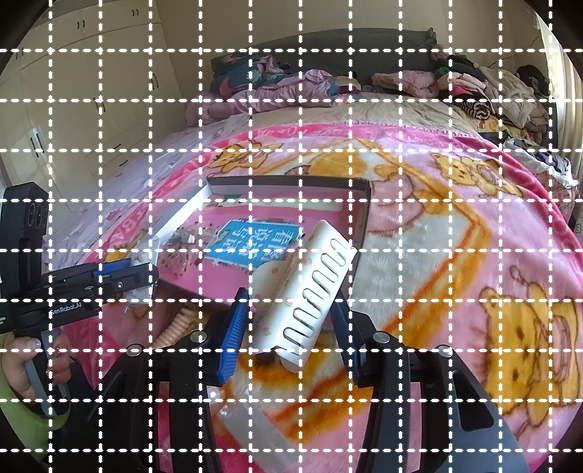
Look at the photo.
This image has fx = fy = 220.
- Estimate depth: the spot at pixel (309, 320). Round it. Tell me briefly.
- Looks like 4 inches.
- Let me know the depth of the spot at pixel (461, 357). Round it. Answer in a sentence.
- I'd estimate 5 inches.
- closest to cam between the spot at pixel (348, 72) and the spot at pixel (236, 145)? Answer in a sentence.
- The nearer one is the spot at pixel (236, 145).
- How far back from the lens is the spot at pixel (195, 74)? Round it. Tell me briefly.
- Approximately 79 inches.
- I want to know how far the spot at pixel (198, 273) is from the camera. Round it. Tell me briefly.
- Roughly 11 inches.
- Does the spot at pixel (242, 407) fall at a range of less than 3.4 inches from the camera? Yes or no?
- no
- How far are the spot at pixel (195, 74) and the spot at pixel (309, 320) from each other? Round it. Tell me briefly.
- Just about 119 inches.
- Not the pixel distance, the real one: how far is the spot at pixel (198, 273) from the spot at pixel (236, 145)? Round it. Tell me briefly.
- Straight line: 20 inches.
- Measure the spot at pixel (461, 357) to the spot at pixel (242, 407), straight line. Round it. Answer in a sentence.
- My estimate is 8 inches.
